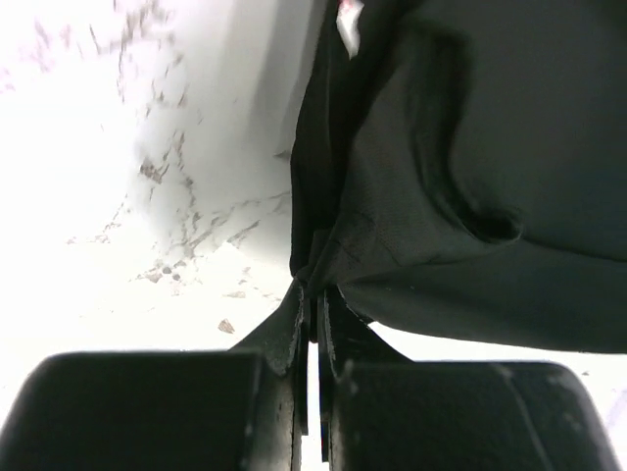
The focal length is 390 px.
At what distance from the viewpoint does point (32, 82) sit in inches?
5.36

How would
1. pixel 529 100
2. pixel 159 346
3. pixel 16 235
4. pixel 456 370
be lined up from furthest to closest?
pixel 529 100
pixel 159 346
pixel 16 235
pixel 456 370

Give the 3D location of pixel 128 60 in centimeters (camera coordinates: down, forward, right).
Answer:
(-6.8, 14.7, -7.4)

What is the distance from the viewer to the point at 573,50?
228 mm

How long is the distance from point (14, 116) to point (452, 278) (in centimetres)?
23.0

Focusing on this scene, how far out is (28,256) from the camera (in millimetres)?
150

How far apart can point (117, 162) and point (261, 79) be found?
71 mm

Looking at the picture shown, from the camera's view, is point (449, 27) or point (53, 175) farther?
point (449, 27)

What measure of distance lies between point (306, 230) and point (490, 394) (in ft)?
0.479

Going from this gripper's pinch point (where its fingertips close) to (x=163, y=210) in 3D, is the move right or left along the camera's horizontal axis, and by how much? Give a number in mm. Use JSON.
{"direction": "left", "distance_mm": 67}

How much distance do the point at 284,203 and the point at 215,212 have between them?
0.114 ft

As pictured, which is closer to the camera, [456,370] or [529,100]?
[456,370]

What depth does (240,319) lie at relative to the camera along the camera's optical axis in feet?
0.656

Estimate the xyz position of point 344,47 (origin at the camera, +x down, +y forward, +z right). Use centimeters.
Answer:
(-8.8, 17.7, 1.2)

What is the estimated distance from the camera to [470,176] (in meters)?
0.224

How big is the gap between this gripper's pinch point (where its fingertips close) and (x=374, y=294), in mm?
79

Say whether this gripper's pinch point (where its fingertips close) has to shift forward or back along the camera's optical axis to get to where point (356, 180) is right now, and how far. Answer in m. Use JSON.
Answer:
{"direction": "forward", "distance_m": 0.034}

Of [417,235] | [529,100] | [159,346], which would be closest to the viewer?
[159,346]

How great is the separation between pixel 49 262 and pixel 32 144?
46 mm

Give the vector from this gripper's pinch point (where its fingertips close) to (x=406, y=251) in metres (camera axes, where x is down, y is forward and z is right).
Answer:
(-0.011, 0.057, 0.048)

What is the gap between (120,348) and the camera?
0.176 meters

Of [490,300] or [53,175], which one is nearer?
[53,175]

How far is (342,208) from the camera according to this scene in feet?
0.588

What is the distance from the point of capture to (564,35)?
223mm

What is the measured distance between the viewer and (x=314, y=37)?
6.97 inches

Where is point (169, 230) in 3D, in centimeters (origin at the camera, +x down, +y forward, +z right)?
(-0.3, 17.2, -6.7)
